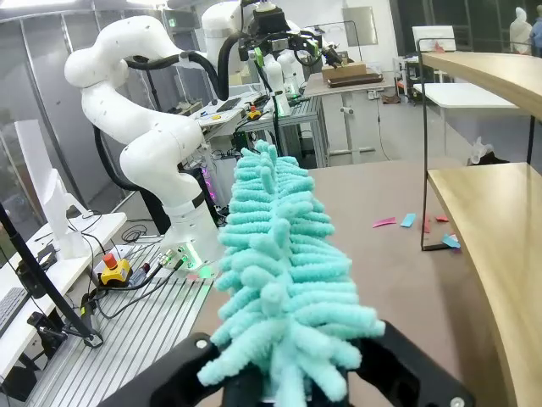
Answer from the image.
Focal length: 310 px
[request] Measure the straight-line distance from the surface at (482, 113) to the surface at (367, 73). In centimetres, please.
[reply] The actual distance between the surface at (482, 113) and the surface at (367, 73) is close to 101.9 cm.
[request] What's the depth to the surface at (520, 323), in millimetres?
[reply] The estimated depth of the surface at (520, 323) from the camera is 179 mm.
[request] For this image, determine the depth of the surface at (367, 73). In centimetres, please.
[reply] The range from the camera to the surface at (367, 73) is 196.3 cm.
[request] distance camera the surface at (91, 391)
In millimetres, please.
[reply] The estimated depth of the surface at (91, 391) from the camera is 525 mm.
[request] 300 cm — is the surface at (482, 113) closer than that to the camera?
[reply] yes
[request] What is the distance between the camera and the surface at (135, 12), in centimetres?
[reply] Relative to the camera, the surface at (135, 12) sits at a depth of 327.4 cm.
